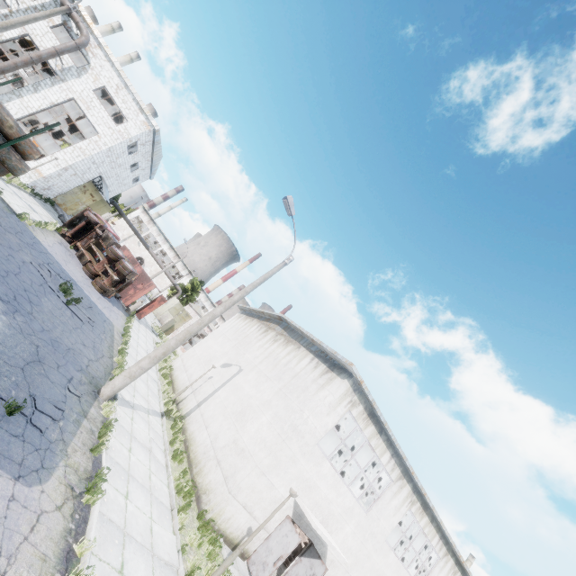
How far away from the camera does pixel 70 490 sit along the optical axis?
6047mm

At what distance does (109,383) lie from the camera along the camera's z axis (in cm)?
1021

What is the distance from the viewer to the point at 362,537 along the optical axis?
14.3 m

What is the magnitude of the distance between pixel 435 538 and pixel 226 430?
14513mm

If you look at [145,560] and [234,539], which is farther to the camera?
[234,539]

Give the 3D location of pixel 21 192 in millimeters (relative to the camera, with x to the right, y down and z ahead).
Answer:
(-18893, -6786, 20391)

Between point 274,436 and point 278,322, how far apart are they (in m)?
9.74

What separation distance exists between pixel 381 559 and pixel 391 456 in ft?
18.6

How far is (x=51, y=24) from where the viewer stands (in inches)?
842

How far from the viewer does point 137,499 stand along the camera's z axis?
311 inches

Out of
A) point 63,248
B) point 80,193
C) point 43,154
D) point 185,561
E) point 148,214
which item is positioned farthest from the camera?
point 148,214

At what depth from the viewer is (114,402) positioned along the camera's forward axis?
32.8 feet

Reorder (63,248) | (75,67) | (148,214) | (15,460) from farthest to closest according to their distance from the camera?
(148,214), (75,67), (63,248), (15,460)

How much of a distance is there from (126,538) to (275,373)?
9.83 meters

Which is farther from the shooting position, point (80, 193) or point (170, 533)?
point (80, 193)

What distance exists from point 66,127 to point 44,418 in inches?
1725

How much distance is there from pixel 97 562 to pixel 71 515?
1.00m

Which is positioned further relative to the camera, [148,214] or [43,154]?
[148,214]

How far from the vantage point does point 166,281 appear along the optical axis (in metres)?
64.5

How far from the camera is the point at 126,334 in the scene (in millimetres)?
18234

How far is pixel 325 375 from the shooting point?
536 inches

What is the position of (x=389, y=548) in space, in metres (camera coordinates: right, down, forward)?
(5.37, 13.82, 15.28)

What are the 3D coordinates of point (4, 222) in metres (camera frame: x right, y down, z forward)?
(-13.06, -3.00, 13.24)
